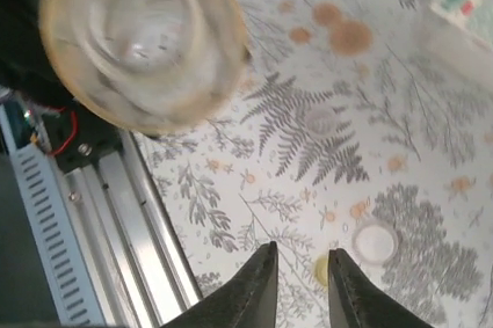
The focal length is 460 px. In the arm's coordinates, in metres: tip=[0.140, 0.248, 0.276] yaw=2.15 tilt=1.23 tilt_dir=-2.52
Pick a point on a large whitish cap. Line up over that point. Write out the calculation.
Large whitish cap: pixel (144, 29)
Spot straight below the gripper: (345, 325)
Offset right in the image ≈ -0.044 m
Offset up in the image ≈ 0.062 m
Image right, in the arm's axes = (cos(yaw), sin(yaw)) = (cos(2.15), sin(2.15)) = (-0.547, 0.837)
Image up, in the arm's axes = (-sin(yaw), cos(yaw)) = (-0.837, -0.547)
Move = offset right * image right + offset up * image up = -0.044 * (-0.547, 0.837) + 0.062 * (-0.837, -0.547) = (-0.028, -0.071) m
Target = tip + move = (0.140, 0.248) + (-0.028, -0.071) = (0.112, 0.177) m
Length of the move = sqrt((-0.028)^2 + (-0.071)^2) = 0.076 m
Lined up to begin with (within 0.02 m)? 0.076 >= 0.02, so no
